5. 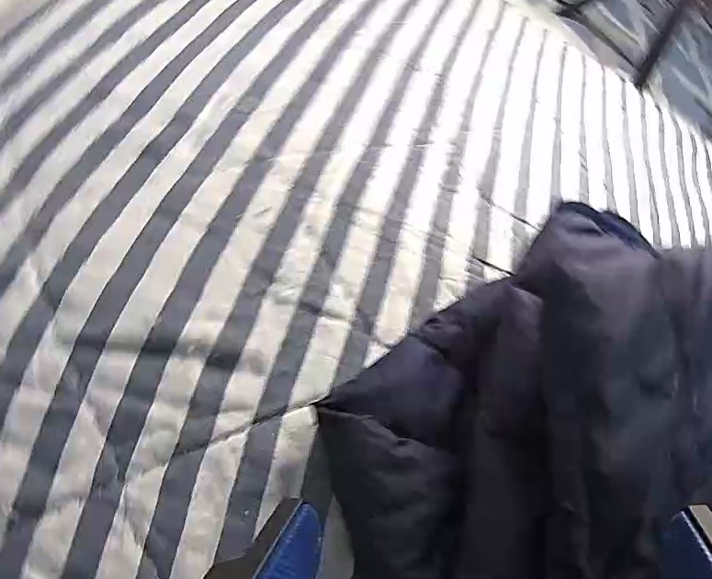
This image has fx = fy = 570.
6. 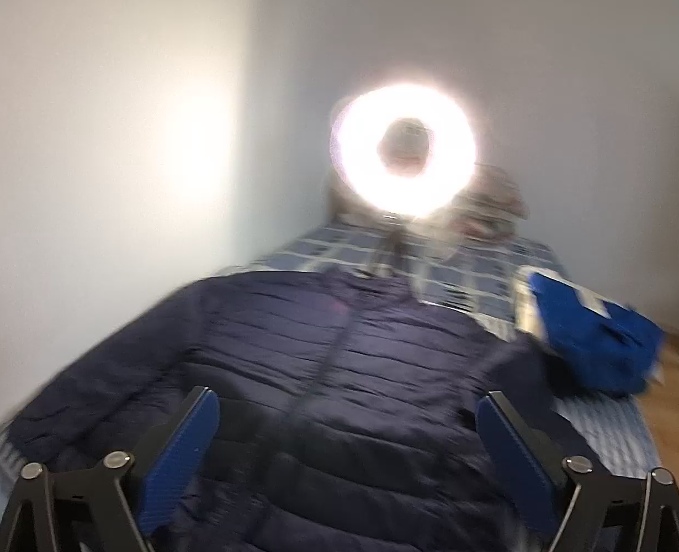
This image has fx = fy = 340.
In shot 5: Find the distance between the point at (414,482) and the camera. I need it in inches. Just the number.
6.7
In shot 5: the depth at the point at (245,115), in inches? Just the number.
10.2
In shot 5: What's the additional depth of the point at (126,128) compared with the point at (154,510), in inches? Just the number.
2.7
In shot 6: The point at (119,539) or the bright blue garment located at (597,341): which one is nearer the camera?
point at (119,539)
